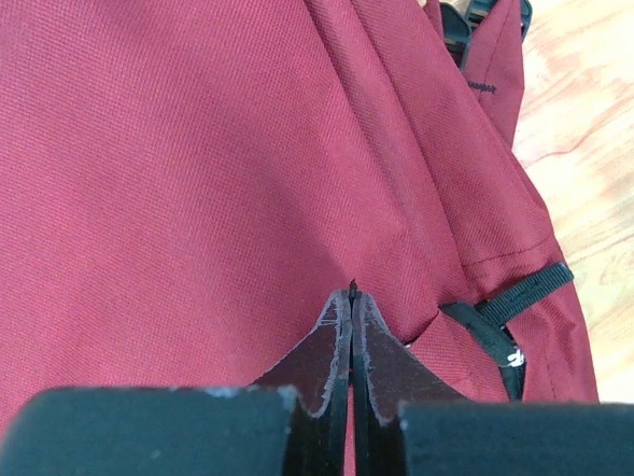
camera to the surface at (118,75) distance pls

The depth is 6.1 inches.

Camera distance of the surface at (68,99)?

I'd say 6.1 inches.

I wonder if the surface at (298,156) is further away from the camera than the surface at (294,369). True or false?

True

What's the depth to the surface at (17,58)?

That's 6.1 inches.

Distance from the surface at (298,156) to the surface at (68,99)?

Straight line: 3.0 inches.

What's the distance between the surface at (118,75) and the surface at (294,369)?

Looks like 4.6 inches.

